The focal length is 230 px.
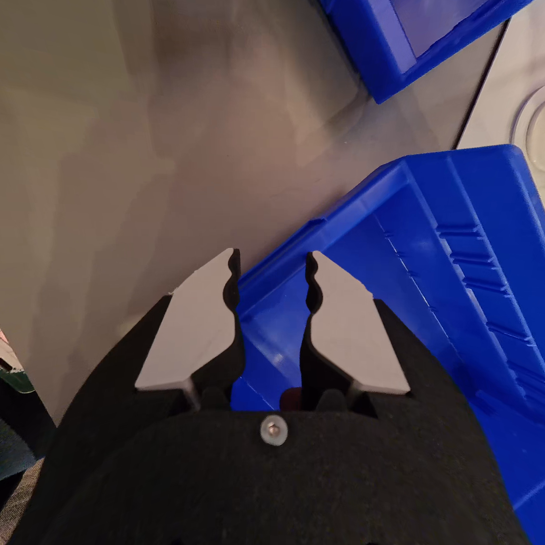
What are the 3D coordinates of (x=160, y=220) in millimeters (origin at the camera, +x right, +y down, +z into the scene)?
(-86, -40, 175)

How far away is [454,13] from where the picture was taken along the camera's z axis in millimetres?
178

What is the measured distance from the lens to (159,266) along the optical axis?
0.182m

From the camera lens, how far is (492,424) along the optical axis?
0.802ft

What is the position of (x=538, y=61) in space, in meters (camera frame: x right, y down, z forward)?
(0.226, -0.179, 0.194)

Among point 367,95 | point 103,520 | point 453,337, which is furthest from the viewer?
point 453,337

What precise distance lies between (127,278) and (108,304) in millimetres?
25

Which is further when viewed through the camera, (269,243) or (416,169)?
(269,243)

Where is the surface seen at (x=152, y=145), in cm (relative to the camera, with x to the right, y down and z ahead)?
(-8.6, -9.1, 16.4)

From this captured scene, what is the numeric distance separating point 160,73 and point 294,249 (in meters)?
0.153

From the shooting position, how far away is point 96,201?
0.165 m

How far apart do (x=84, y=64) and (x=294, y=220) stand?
0.568ft

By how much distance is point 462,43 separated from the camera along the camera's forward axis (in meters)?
0.109

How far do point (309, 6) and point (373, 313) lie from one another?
0.718ft

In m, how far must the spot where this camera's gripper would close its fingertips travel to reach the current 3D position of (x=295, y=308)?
0.080

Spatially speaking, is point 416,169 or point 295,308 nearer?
point 416,169

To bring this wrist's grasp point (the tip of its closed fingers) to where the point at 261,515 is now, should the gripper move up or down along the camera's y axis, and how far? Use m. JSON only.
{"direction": "down", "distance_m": 0.052}

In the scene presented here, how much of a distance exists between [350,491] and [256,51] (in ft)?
0.764

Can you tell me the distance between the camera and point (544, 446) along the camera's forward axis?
0.218 m

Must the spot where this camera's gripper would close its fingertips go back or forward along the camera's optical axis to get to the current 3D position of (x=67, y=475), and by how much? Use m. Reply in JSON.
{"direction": "back", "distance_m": 0.097}

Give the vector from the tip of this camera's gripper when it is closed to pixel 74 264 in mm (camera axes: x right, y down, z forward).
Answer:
(-149, 5, 28)

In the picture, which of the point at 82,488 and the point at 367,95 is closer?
the point at 82,488

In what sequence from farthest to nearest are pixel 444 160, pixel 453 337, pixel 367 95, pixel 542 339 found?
pixel 453 337
pixel 367 95
pixel 542 339
pixel 444 160

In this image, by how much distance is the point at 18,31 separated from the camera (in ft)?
0.459

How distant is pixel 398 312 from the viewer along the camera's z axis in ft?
0.736

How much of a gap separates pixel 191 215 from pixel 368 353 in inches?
6.22

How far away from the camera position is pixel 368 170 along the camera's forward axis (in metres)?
0.194
